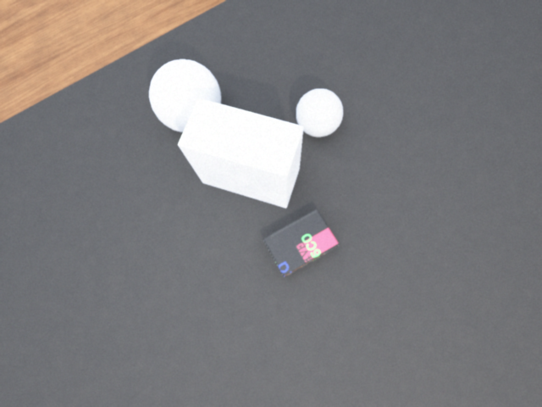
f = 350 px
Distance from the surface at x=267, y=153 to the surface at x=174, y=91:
9.7 cm
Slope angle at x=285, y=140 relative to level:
0°
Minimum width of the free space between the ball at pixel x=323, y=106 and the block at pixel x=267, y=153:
2.6 cm
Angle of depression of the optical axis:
73°
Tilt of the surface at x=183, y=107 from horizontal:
50°
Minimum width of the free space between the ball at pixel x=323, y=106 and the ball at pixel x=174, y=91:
6.6 cm
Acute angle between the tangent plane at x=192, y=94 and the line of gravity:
51°
